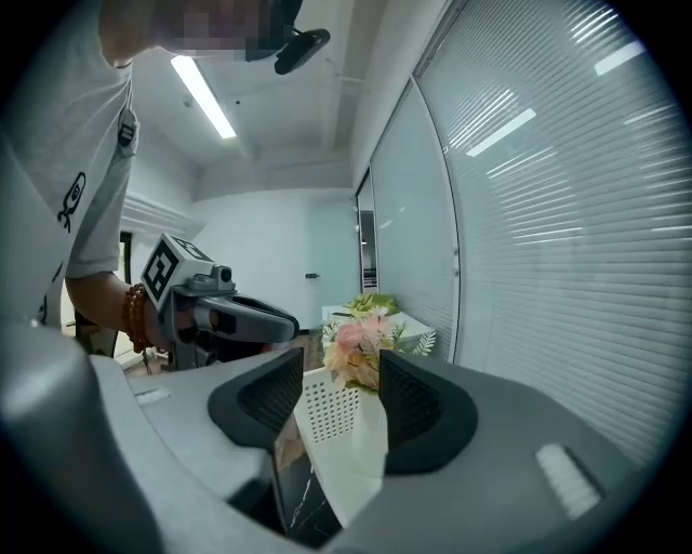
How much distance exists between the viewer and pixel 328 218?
9.072 feet

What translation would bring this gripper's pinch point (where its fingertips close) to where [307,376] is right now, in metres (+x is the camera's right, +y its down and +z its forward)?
(-0.063, 0.140, 0.166)

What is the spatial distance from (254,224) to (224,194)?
0.97 m

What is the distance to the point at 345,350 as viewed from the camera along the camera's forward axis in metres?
0.19

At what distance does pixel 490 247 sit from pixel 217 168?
427.1 cm

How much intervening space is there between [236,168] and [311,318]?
10.796ft

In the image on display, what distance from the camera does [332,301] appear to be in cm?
280.9

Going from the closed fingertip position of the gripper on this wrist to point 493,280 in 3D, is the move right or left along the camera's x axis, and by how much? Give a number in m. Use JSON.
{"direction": "right", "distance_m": 0.578}

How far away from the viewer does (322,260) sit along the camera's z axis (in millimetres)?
2768

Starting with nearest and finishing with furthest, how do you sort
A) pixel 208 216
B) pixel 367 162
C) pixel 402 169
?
pixel 402 169, pixel 367 162, pixel 208 216

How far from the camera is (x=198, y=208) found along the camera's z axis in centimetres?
248.0

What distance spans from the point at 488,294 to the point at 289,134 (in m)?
3.51

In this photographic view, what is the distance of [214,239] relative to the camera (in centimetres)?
254.2

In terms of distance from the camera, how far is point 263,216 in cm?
264.1

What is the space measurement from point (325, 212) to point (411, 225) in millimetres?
2015

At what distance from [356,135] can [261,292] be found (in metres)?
3.09

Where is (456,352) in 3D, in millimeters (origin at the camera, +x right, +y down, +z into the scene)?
(561, 397, 677)

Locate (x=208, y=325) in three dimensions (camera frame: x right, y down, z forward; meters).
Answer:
(-0.139, 0.053, 0.133)

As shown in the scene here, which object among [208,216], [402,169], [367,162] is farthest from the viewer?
[208,216]

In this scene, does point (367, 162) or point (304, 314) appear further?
point (304, 314)

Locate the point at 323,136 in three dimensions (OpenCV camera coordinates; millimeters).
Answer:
(-379, -2447, 2409)

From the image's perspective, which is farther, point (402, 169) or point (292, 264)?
point (292, 264)

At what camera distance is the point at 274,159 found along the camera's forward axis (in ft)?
8.63

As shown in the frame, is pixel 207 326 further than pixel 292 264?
No

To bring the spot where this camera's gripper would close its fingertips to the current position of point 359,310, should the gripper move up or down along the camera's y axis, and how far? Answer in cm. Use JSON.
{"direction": "down", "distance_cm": 23.0}

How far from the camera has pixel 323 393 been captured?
0.29 meters

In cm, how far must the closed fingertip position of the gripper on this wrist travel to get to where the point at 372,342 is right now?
9.5
